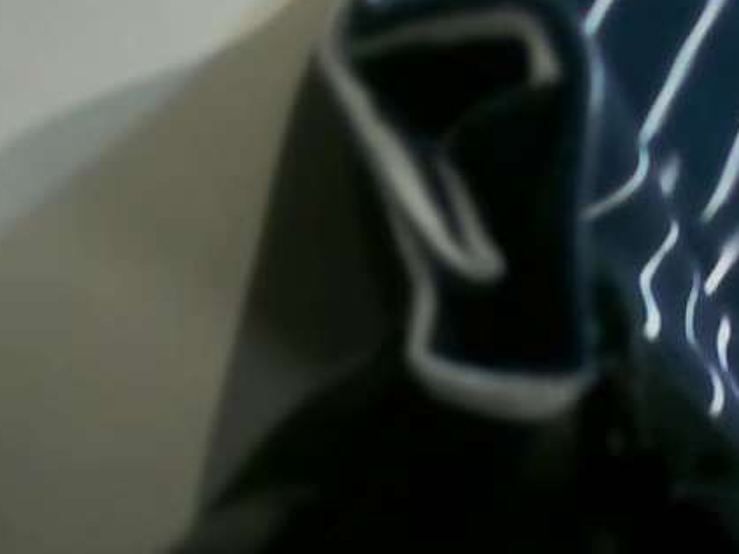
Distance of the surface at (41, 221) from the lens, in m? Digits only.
0.169
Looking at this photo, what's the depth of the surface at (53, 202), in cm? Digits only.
17.1
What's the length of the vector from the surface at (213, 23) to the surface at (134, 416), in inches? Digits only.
2.9
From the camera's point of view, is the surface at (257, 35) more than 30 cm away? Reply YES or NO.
NO.
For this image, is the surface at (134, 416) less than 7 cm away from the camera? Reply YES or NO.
NO.
